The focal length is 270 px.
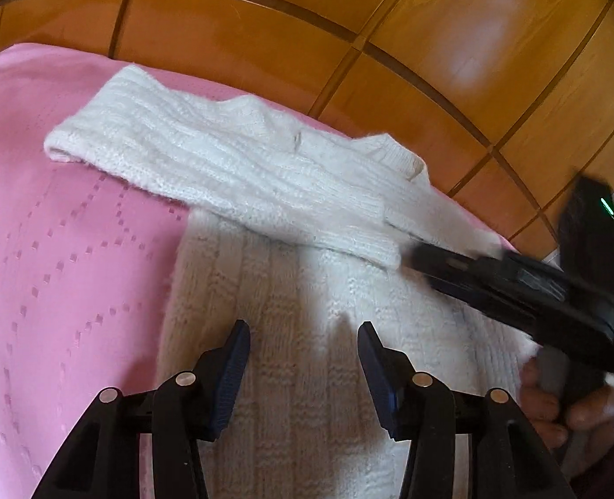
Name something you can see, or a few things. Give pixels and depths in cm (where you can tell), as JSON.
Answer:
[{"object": "pink bedspread", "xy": [41, 276]}, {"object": "white knitted sweater", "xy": [295, 285], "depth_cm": 14.7}]

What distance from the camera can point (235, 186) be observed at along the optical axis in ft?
0.52

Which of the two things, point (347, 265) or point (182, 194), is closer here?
point (182, 194)

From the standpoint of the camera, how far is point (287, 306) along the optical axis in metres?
0.14

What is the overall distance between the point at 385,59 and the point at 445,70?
4.67 inches

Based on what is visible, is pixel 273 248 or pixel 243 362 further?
pixel 273 248

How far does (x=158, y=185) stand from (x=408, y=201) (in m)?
0.26

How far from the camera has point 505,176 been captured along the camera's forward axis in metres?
0.54

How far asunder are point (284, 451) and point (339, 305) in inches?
3.37

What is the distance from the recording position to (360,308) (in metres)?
0.16

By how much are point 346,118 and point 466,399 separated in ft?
1.53

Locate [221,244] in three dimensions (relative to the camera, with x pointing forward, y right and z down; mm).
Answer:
(141, -46, -3)

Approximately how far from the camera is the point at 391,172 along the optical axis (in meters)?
0.32

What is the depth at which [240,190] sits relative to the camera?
15.9 cm

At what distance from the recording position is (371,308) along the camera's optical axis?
163 mm

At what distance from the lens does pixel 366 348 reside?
4.06 inches

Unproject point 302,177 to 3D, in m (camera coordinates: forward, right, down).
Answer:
(0.206, -0.003, -0.056)

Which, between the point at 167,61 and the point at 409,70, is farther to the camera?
the point at 409,70
